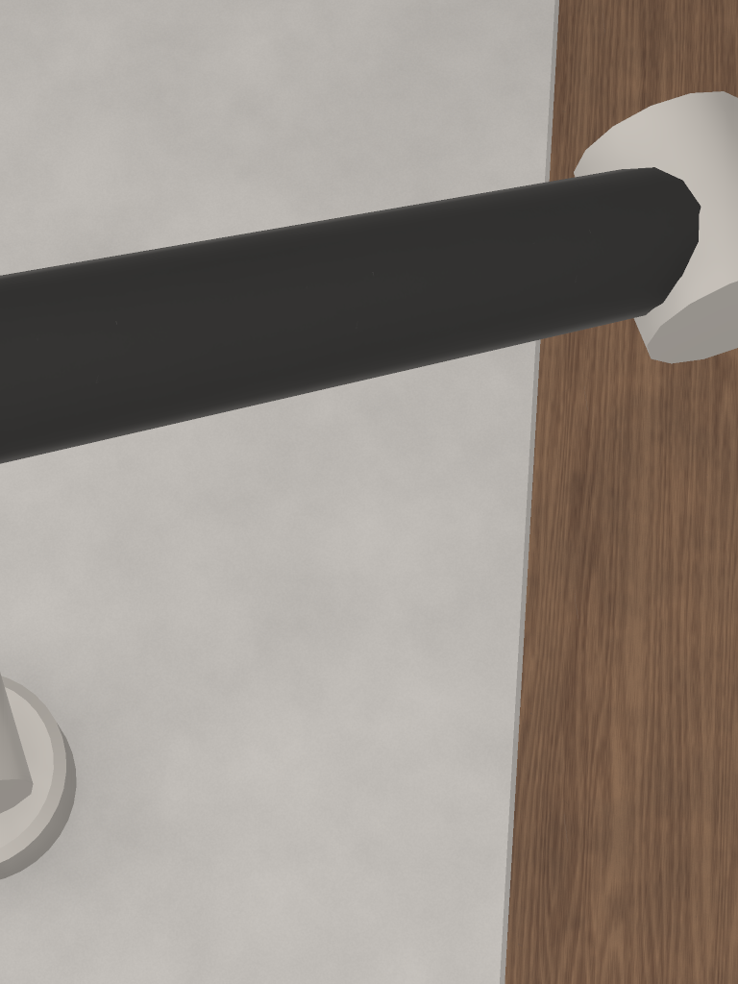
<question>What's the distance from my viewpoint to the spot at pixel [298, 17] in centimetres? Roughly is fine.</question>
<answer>roughly 90 cm</answer>
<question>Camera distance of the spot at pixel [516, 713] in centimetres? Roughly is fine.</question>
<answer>roughly 80 cm</answer>
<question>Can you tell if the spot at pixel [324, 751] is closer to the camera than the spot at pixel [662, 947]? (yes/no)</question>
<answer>yes</answer>
